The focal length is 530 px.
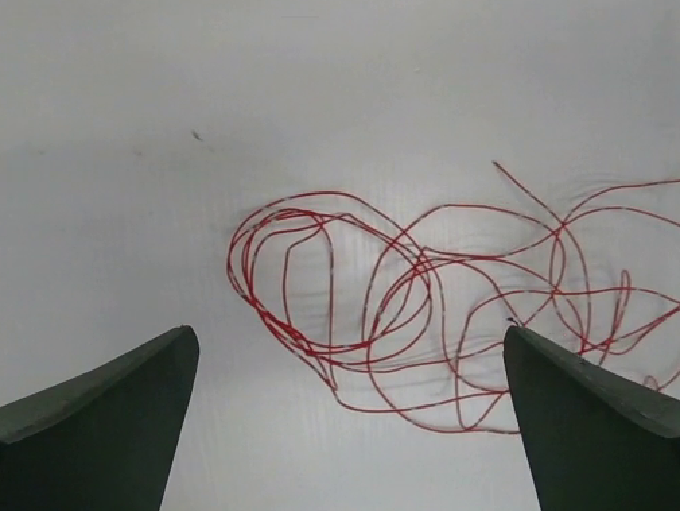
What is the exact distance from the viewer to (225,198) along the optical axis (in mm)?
306

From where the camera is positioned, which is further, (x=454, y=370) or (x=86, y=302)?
(x=454, y=370)

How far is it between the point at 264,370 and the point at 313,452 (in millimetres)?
61

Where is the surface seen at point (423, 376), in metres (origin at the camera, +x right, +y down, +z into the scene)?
(0.050, 0.076, 0.328)

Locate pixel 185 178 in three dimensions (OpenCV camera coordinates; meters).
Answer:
(-0.090, -0.043, 0.303)

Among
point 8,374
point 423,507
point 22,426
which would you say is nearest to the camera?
point 22,426

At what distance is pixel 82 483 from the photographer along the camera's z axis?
0.287ft

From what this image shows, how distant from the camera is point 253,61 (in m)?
0.30

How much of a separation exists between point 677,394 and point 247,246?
0.999ft

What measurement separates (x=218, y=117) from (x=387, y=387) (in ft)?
0.62

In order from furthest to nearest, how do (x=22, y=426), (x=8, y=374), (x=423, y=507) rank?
(x=423, y=507)
(x=8, y=374)
(x=22, y=426)

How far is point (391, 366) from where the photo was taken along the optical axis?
1.067ft

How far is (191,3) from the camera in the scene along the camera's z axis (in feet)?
0.98

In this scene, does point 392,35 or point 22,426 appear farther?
point 392,35

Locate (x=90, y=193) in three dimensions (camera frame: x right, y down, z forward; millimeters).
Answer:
(-140, -34, 297)

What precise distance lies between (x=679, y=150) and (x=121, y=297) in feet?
1.18

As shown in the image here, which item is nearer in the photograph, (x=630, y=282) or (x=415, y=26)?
(x=415, y=26)

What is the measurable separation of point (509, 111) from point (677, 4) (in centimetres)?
13.1

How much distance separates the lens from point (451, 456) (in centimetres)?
33.4

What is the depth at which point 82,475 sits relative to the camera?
0.09 metres

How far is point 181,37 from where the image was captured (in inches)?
11.73

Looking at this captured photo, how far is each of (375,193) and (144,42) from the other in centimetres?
15.2

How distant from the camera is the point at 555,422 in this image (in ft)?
0.36
